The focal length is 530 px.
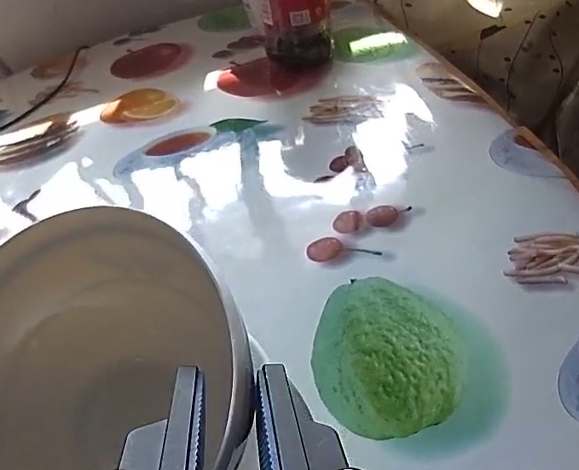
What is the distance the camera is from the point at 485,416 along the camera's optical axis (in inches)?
8.30

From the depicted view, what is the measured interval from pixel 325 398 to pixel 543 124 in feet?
1.480

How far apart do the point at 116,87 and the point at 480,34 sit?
411mm

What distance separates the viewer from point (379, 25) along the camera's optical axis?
1.717 ft

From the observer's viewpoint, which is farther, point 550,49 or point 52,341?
point 550,49

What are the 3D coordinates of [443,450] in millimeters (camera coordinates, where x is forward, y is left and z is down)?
(203, -68, 90)

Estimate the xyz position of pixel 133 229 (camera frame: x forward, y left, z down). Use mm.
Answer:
(144, 44, -2)

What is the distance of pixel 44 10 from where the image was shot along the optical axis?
0.591 m

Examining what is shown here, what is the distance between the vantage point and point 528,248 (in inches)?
10.77

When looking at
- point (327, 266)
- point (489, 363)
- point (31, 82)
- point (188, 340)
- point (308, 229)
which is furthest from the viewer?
point (31, 82)

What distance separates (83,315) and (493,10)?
1.740 ft

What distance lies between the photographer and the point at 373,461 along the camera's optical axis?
0.671ft

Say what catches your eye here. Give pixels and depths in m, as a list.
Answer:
- bowl [70, 339]: 0.150 m

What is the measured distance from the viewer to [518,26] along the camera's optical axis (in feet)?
1.681

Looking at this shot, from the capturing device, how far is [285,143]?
0.379 metres

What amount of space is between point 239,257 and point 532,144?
221 millimetres

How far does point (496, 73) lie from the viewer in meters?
0.538

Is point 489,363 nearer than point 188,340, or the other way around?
point 188,340
